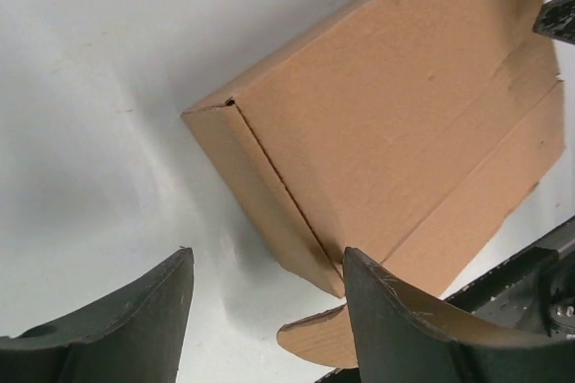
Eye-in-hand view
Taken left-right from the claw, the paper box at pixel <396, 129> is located 5.5 cm to the right.
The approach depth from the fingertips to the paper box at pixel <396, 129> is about 4.4 cm.
